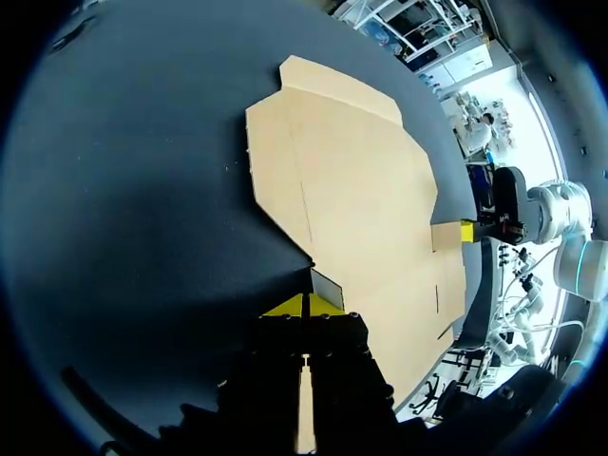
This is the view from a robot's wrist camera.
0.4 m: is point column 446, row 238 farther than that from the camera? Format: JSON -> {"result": false}
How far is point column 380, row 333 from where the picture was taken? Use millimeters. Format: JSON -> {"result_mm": 152}
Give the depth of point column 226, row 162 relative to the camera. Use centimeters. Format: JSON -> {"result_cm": 10.9}
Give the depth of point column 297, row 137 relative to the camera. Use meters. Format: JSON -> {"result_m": 0.136}
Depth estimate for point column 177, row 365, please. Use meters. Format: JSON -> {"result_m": 0.073}
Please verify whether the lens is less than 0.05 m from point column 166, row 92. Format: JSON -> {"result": false}
